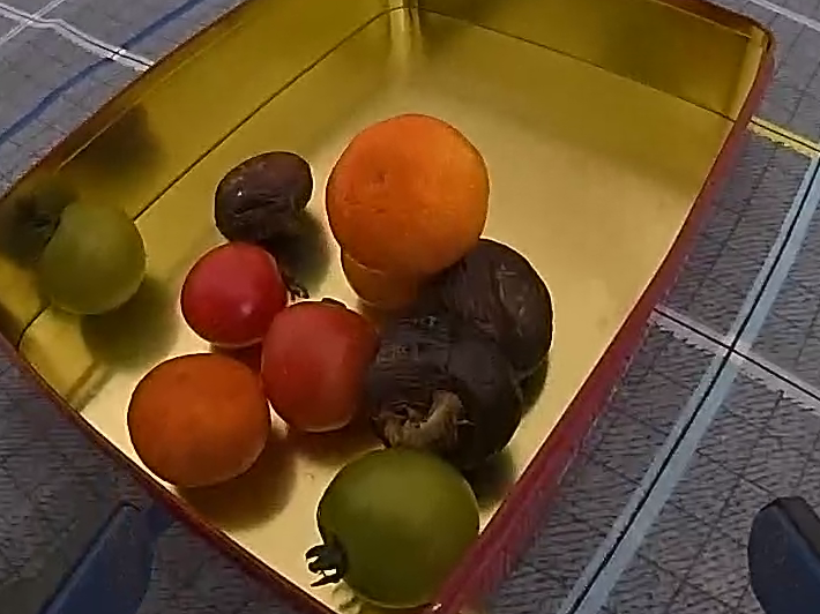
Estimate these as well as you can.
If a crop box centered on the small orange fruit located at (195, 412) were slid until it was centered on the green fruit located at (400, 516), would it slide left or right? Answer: Right.
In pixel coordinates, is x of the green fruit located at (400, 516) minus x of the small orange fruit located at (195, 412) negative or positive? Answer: Positive.
